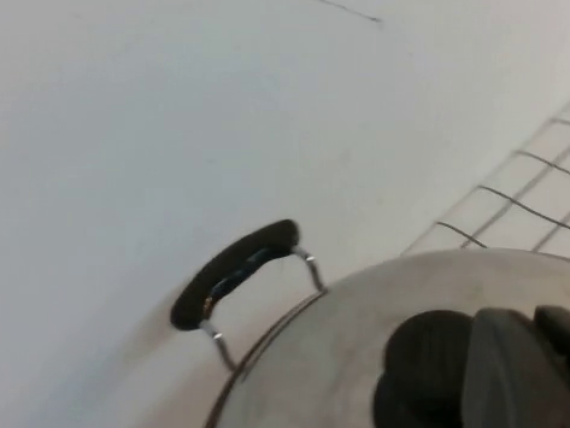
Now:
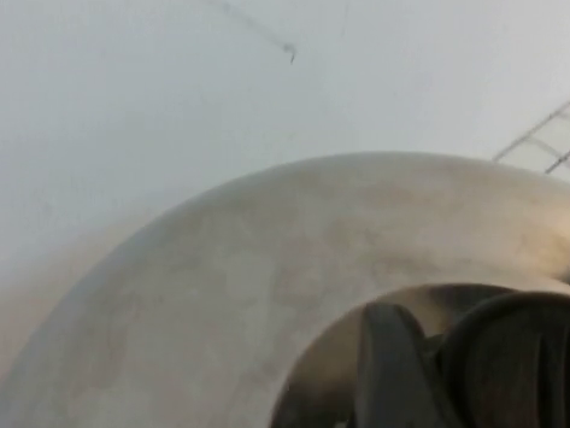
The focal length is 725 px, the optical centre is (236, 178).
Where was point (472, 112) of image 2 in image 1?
[556, 43]
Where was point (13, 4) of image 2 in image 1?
[167, 30]
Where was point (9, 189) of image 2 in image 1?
[186, 165]
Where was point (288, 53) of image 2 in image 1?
[378, 24]
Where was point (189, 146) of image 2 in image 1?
[310, 113]
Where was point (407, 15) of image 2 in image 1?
out of view
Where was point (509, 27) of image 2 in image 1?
out of view
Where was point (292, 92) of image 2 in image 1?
[384, 55]
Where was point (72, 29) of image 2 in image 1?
[209, 40]
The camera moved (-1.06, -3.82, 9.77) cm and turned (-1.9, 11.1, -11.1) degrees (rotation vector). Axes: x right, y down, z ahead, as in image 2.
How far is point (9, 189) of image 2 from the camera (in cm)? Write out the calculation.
In image 1: (186, 165)
Lens distortion: small
Without the rotation = (186, 165) rotated by (1.9, -11.1, 11.1) degrees = (48, 117)
Parallax in y = 117 − 189 = -72 px
Pixels from centre = 117 − 178 = -61 px
Depth = (focal length × move down − pixels from centre × move ahead) ÷ parallax = (725 × (-3.82) − (-61) × 9.77) ÷ (-72) = (-2769.5 − (-595.97)) ÷ (-72) = -2173.53 ÷ (-72) = 30.2 cm
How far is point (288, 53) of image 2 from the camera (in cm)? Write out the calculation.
In image 1: (378, 24)
Lens distortion: small
Without the rotation = (378, 24) rotated by (1.9, -11.1, 11.1) degrees = (266, 19)
Parallax in y = 19 − 53 = -34 px
Pixels from centre = 19 − 178 = -159 px
Depth = (focal length × move down − pixels from centre × move ahead) ÷ parallax = (725 × (-3.82) − (-159) × 9.77) ÷ (-34) = (-2769.5 − (-1553.43)) ÷ (-34) = -1216.07 ÷ (-34) = 35.8 cm
